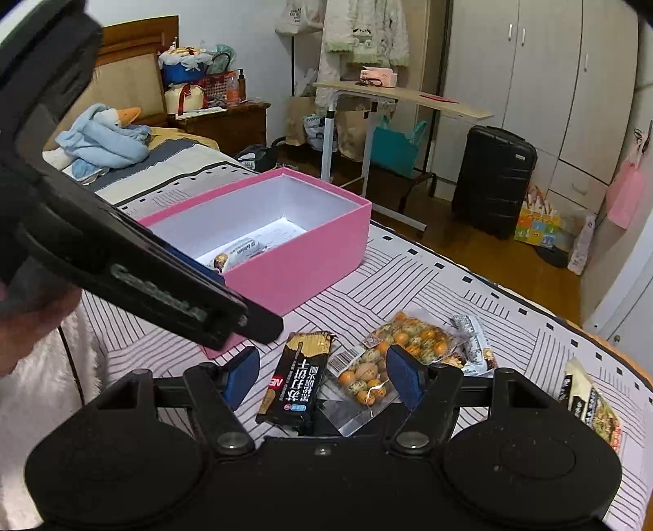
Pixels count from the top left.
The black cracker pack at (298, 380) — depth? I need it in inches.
11.7
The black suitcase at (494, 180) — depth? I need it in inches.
49.9
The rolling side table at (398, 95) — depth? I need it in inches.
31.9
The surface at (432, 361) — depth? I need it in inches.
11.7
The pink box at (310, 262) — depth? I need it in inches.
15.2
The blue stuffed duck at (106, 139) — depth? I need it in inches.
29.8
